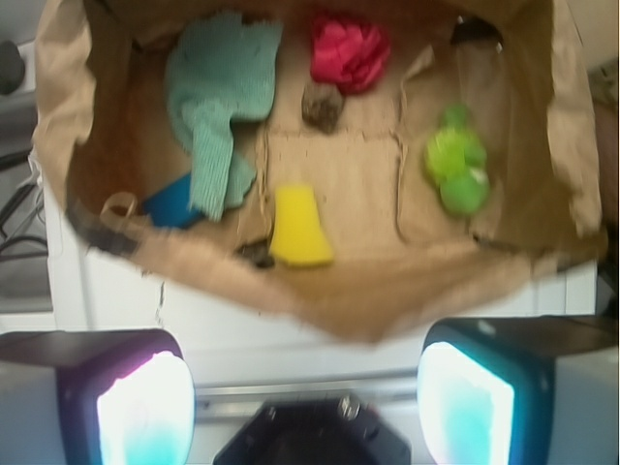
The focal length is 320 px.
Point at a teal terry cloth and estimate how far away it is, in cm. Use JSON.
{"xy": [218, 98], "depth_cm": 23.5}
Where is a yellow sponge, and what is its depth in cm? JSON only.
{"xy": [298, 228], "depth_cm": 23.4}
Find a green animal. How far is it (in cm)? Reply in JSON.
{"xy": [457, 172], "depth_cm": 22.7}
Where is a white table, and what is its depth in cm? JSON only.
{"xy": [290, 333], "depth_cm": 24.2}
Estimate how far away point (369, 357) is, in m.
0.24
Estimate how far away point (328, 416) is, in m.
0.23
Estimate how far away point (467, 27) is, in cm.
22.9
